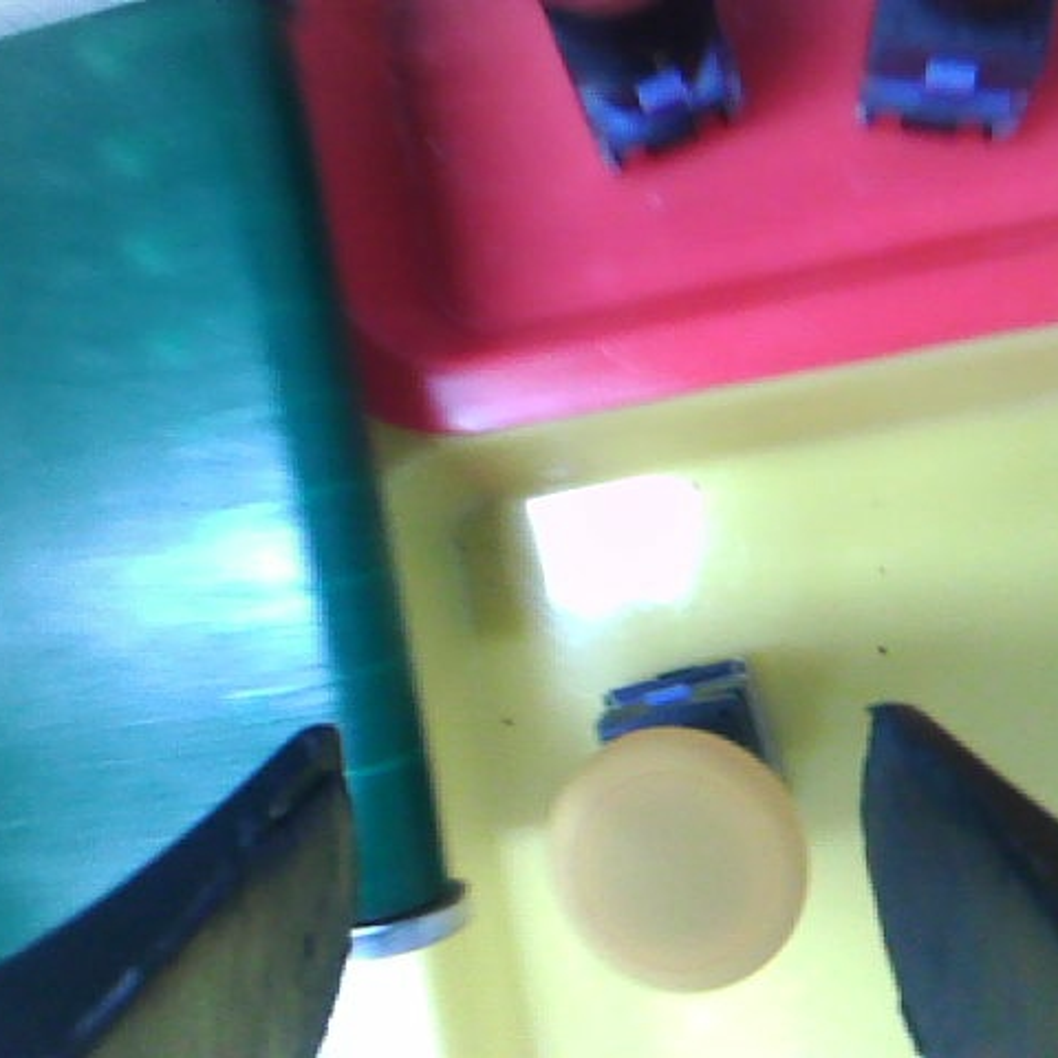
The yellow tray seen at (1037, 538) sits 8.8 inches from the camera.
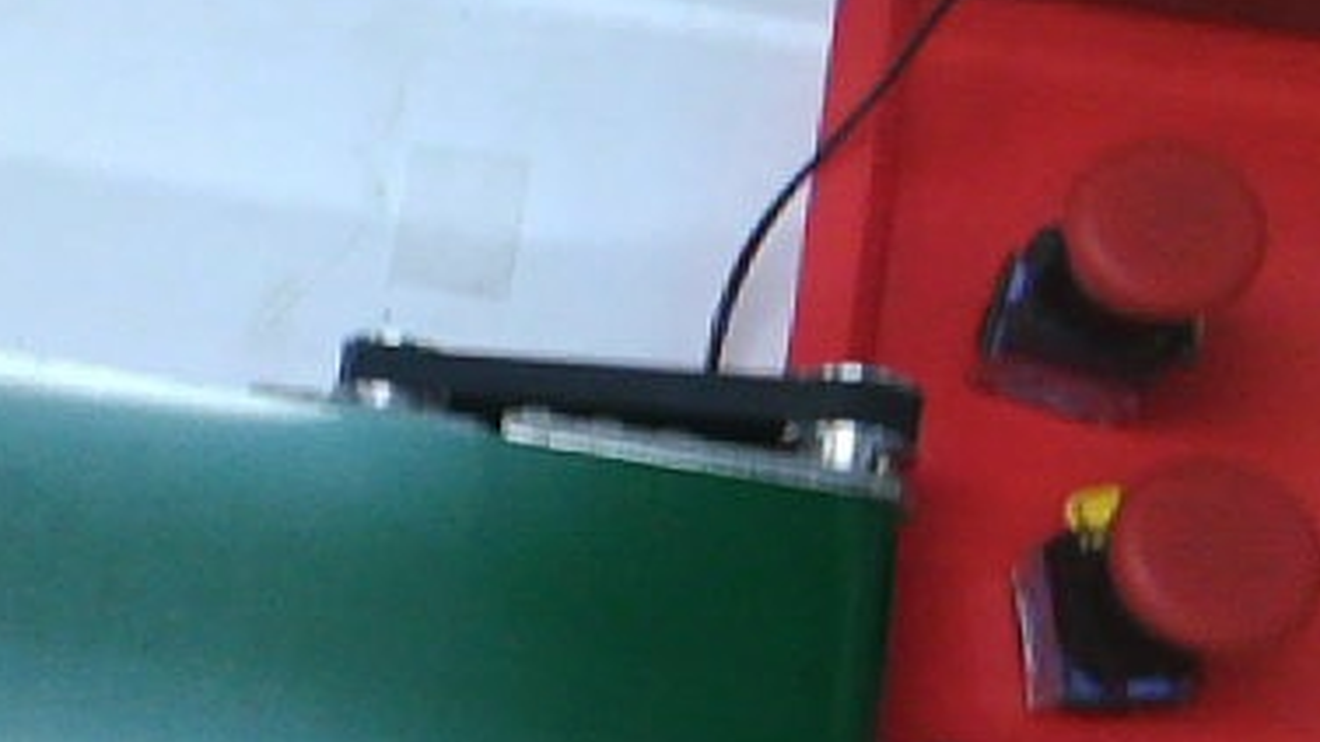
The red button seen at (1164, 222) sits 12.9 inches from the camera.
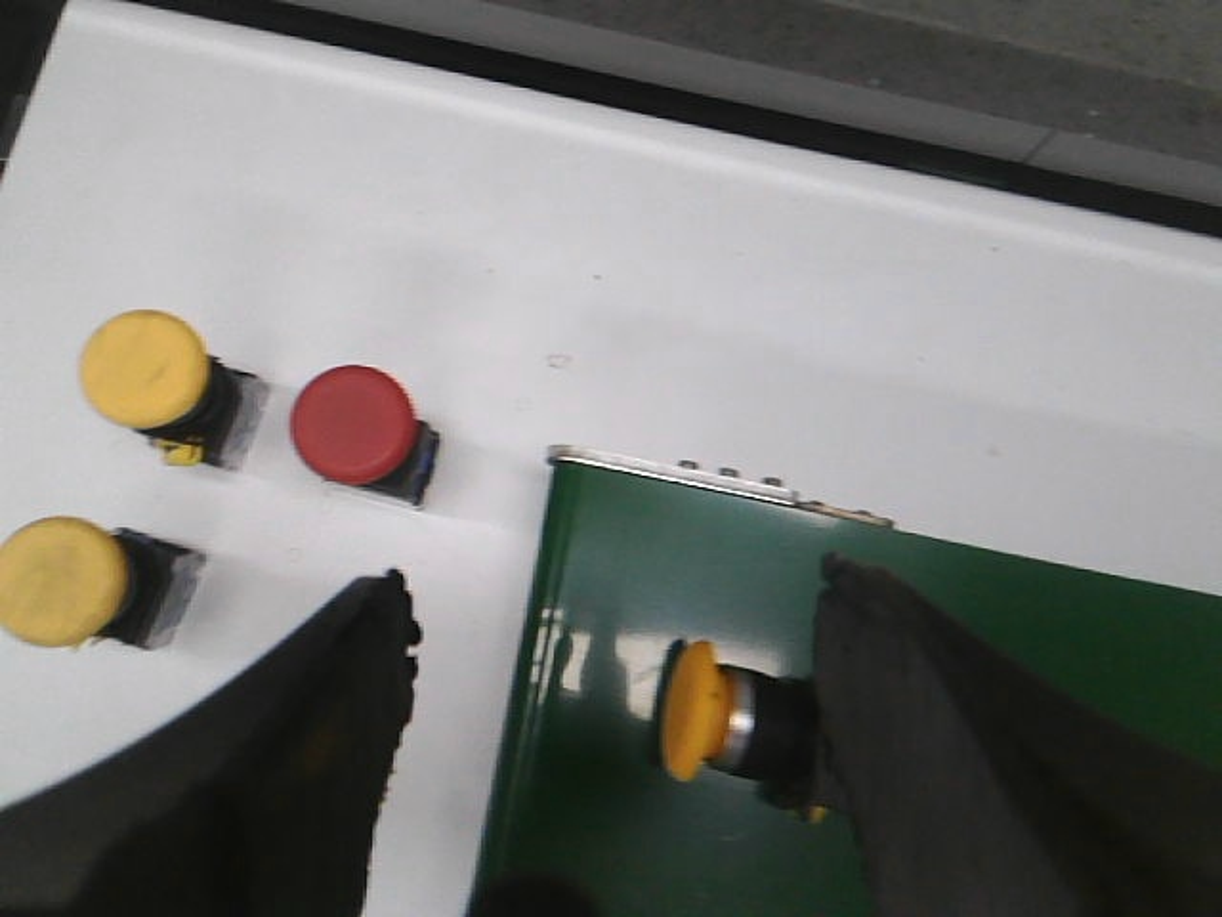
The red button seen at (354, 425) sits 11.6 inches from the camera.
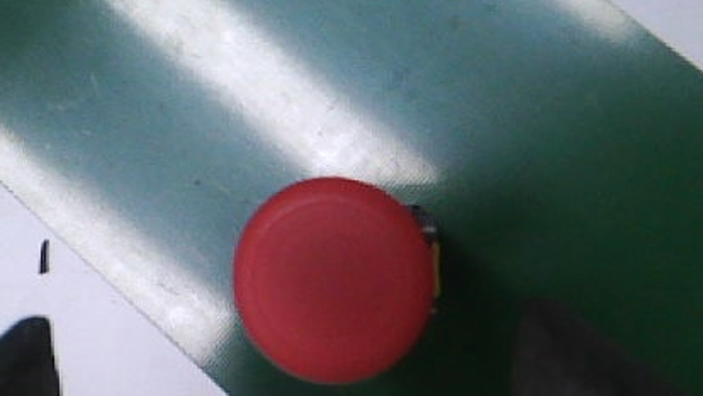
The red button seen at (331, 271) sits 5.3 inches from the camera.
